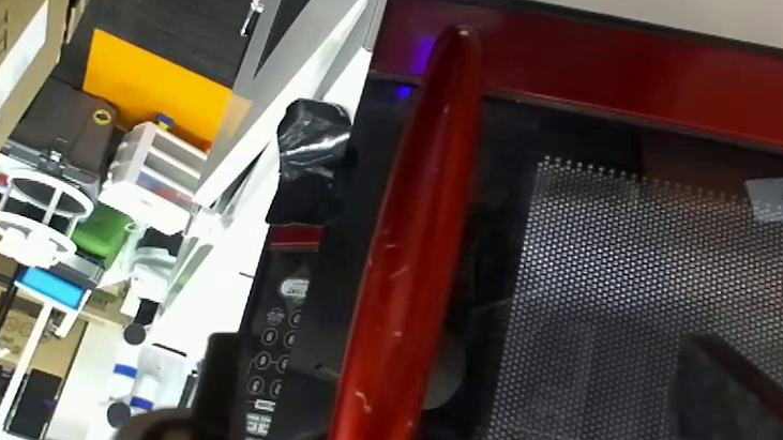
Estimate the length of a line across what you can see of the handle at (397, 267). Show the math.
Real span ≈ 2.7 cm
Edges: (366, 260), (452, 280)
Apparent span = √((452 − 366)² + (280 − 260)²) = 88 px
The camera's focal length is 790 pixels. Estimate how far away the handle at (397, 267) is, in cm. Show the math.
Distance from the camera = focal length × real span ÷ apparent span = 790 × 2.7 ÷ 88 = 24.2 cm
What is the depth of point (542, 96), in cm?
30.0
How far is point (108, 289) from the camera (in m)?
3.521
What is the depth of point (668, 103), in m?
0.298
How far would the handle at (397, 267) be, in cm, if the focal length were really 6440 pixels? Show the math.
Distance from the camera = focal length × real span ÷ apparent span = 6440 × 2.7 ÷ 88 = 197.6 cm
